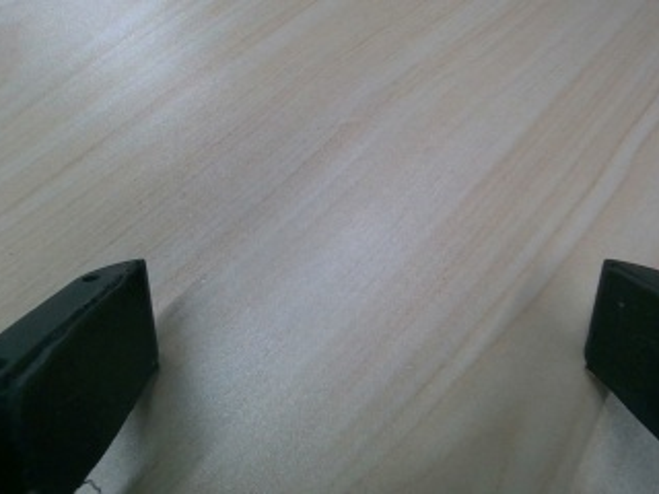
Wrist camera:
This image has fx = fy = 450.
- What's the as-the-crow-flies distance from the point at [301, 245] to the point at [124, 301] in cm? Reply in plain English.
- roughly 5 cm
- What's the as-the-crow-flies distance from the point at [15, 46] to the point at [532, 101] in cm? Reply in plain English.
- roughly 18 cm
- What's the as-the-crow-flies distance from the point at [625, 239] to the point at [155, 392] in cm? Reply in plain English.
- roughly 12 cm
- How much distance separates the camera from the point at [625, 239] in cm? Reply in plain English.
- 12 cm.
